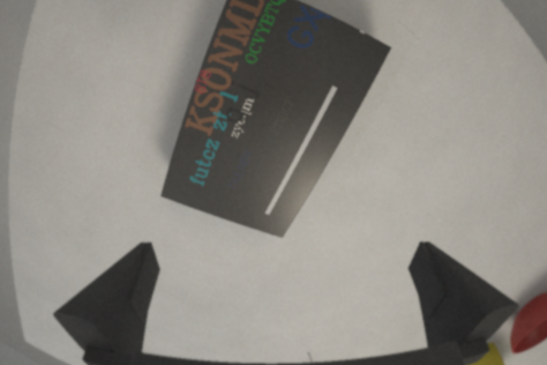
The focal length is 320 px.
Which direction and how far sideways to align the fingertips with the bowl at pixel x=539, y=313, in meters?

About 0.371 m to the right, I think.

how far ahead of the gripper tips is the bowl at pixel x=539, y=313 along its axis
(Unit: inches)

That'd be 2.0 in.

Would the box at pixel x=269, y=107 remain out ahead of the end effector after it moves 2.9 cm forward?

Yes

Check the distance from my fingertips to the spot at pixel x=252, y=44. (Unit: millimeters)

Something like 102 mm.

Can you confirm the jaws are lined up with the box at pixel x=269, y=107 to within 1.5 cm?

No

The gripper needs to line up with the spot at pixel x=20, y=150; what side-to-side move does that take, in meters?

Around 0.218 m to the left.

